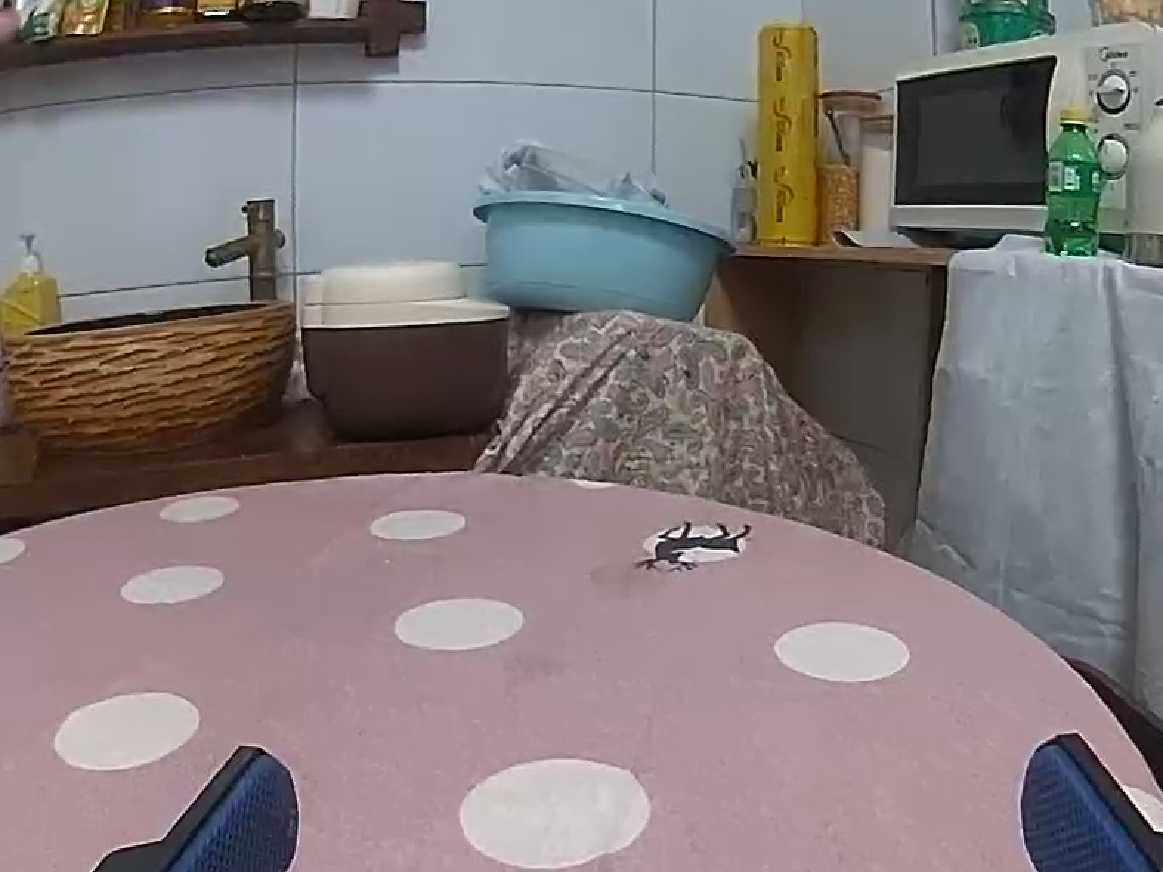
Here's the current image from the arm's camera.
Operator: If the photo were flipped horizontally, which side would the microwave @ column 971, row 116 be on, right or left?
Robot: left
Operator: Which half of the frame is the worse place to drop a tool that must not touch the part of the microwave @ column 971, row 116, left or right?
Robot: right
